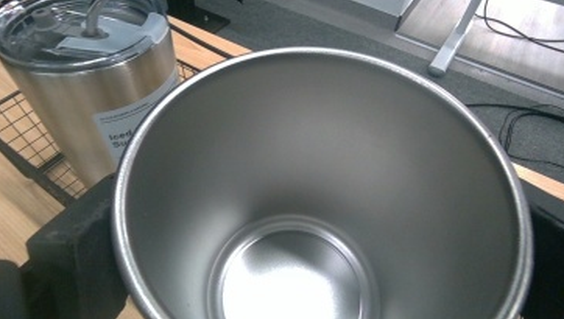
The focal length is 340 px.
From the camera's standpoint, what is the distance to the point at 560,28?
177.0cm

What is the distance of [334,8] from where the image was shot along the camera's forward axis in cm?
174.1

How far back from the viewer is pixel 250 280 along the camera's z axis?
4.07 inches

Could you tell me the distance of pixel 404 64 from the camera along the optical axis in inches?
58.67

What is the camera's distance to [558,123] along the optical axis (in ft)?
4.409

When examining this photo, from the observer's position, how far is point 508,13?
6.023 feet

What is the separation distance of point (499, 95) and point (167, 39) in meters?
1.593

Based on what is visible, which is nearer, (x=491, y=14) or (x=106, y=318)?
(x=106, y=318)

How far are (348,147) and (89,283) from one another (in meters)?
0.070

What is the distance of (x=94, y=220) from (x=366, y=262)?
0.252 ft

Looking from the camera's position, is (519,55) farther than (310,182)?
Yes

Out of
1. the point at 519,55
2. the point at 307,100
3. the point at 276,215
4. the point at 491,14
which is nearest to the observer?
the point at 307,100

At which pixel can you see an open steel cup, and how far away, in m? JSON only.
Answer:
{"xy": [321, 207], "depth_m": 0.110}

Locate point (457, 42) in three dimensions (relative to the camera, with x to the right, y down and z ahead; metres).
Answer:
(0.805, -0.537, 1.559)

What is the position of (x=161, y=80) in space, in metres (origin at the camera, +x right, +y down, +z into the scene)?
(-0.068, -0.045, 0.190)

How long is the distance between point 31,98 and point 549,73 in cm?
193.5

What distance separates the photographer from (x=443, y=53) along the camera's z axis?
150.9 cm

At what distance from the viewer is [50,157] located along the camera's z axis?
1.011 ft
